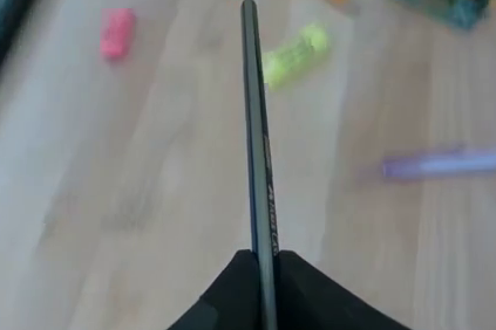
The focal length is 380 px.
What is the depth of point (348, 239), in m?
0.200
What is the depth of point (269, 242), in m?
0.101
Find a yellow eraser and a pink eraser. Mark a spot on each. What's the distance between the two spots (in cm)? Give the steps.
Yellow eraser: pixel (292, 54), depth ~ 24.6 cm
Pink eraser: pixel (116, 33), depth ~ 30.2 cm
Offset in the image plane ~ 13.8 cm
Depth offset = 30.2 - 24.6 = 5.6 cm
Straight-line distance = sqrt(offset in the image plane**2 + depth offset**2) = sqrt(13.8**2 + 5.6**2) = 14.9 cm
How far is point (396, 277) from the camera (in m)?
0.186
